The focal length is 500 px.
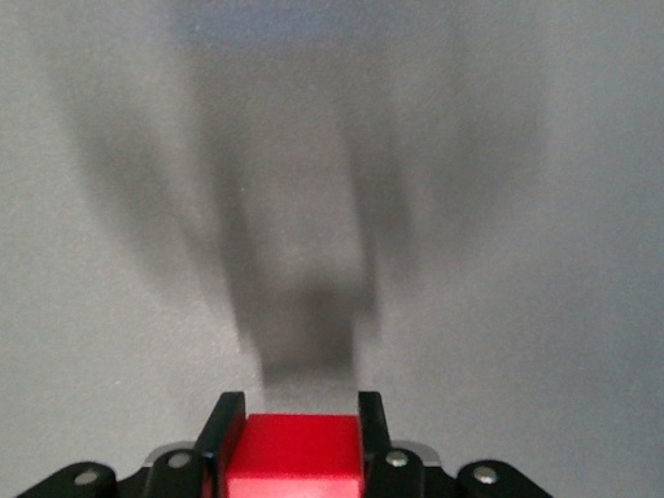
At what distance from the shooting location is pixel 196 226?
0.160m

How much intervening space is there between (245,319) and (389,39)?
101 millimetres

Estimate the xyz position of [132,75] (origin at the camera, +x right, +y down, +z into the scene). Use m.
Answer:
(-0.057, -0.049, 0.141)

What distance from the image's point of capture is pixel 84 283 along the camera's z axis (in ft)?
0.532

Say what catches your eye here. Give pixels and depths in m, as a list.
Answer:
- red cube [289, 476]: 0.123 m

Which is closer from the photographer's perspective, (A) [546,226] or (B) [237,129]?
(B) [237,129]

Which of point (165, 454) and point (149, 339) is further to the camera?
point (149, 339)

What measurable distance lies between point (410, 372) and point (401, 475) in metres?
0.081

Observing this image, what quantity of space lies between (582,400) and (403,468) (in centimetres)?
12.8

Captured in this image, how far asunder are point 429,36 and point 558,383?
0.466 ft

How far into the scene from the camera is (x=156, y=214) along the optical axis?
157 millimetres

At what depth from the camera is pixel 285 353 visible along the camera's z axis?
18.1 cm

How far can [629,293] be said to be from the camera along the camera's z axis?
0.620ft

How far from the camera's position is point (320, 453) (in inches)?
5.22

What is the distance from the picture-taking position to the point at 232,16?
139 mm

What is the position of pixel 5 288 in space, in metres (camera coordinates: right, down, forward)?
(-0.106, 0.013, 0.160)

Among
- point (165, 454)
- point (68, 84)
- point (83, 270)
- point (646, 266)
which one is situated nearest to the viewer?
point (165, 454)

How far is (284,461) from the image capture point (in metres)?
0.129
